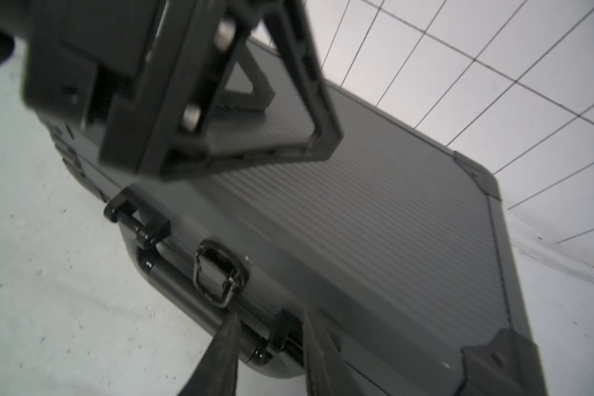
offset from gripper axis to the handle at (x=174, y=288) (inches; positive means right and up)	-2.7, -1.1
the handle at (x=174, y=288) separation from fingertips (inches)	3.4
